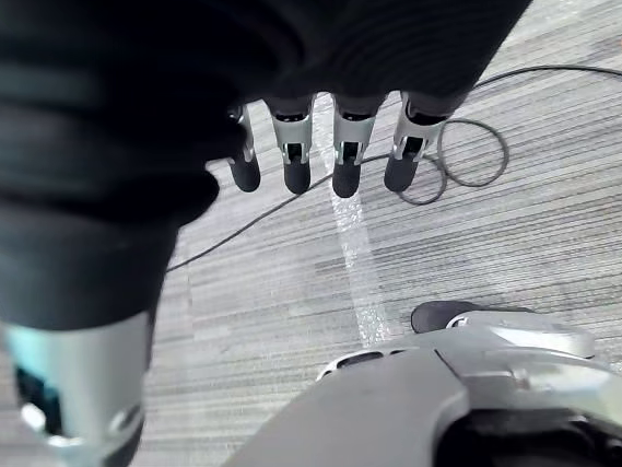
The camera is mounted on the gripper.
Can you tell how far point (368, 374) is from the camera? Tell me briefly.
I'd estimate 5.0 inches.
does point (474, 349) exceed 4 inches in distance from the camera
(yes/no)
Yes.
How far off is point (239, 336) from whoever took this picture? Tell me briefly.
Depth: 26.1 inches.
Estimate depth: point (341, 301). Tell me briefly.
The camera is 23.8 inches from point (341, 301).
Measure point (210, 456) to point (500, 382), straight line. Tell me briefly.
I'd say 28.0 inches.
